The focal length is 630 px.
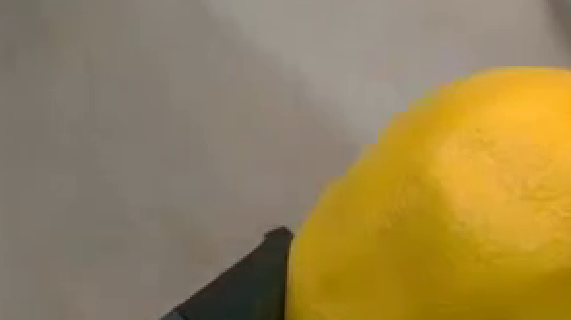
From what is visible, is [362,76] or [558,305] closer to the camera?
[558,305]

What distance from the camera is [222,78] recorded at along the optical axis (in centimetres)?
33.0

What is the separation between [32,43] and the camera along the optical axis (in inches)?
15.58

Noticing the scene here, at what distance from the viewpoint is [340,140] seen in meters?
0.29

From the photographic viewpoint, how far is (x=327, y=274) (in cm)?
8.0

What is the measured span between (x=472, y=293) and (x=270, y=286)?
0.094 ft

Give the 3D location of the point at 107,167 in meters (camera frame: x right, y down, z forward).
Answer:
(-0.083, 0.004, 0.327)

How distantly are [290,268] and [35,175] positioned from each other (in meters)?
0.28

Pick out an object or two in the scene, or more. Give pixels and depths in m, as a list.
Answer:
- yellow lemon (488, 278): 0.066 m

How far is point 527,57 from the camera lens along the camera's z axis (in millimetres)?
271

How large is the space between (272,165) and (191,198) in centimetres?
4.0

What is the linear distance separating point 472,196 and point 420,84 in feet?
0.74

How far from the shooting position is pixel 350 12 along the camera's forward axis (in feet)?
1.06

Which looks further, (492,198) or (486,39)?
(486,39)

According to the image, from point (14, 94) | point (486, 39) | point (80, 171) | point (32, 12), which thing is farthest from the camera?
point (32, 12)

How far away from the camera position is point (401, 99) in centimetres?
28.5

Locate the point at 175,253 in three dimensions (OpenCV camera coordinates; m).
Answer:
(-0.046, 0.040, 0.288)

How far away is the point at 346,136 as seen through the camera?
286 millimetres
